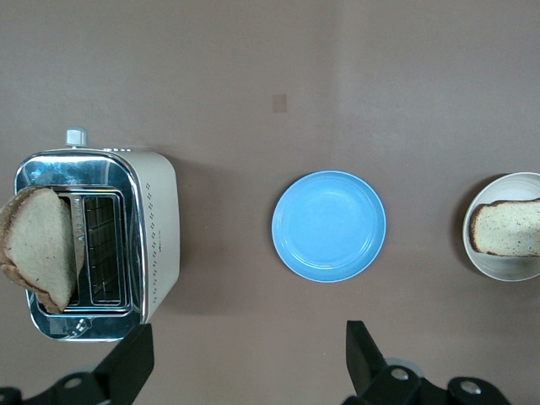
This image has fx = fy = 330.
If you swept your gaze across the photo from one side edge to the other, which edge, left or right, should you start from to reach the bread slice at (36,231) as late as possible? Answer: Right
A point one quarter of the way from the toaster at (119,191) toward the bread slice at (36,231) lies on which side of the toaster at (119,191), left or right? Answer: Left
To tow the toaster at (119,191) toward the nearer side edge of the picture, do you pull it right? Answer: No
